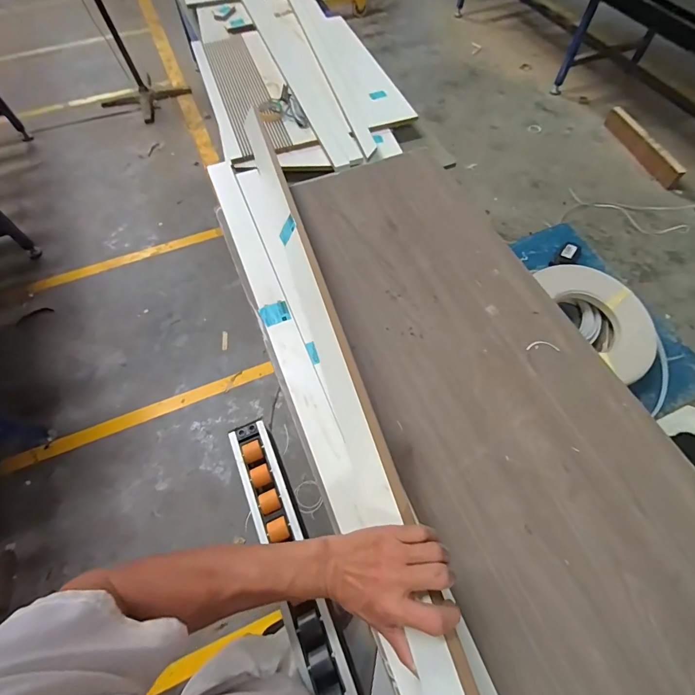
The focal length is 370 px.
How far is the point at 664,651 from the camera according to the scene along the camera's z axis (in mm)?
427

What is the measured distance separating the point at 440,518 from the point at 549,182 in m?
2.363

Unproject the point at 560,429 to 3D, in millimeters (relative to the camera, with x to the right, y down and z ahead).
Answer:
(315, 121, 551)

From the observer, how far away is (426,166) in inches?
32.86

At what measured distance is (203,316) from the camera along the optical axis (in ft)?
5.589

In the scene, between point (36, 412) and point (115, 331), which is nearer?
point (36, 412)

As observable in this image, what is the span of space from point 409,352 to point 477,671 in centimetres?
40.6

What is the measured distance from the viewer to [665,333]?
93.9 centimetres

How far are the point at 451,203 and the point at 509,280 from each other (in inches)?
8.75

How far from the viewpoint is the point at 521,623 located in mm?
444

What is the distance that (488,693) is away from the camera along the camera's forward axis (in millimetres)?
397

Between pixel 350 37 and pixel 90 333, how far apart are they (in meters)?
1.708

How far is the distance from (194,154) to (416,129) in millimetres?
1722

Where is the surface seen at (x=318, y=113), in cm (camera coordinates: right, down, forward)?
(-10.0, -80.5, 128.5)

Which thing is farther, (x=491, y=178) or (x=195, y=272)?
(x=491, y=178)

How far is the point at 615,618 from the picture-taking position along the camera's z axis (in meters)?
0.442

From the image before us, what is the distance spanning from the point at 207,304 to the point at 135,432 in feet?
2.029

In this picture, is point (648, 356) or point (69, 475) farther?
point (69, 475)

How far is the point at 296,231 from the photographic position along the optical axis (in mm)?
638

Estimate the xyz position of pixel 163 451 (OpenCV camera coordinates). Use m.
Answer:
(-0.710, 0.401, 1.436)

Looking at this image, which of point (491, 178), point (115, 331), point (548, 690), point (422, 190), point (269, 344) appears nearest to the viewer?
point (548, 690)

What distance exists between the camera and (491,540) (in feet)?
1.591

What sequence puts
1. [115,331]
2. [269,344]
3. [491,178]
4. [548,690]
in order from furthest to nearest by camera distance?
[491,178]
[115,331]
[269,344]
[548,690]
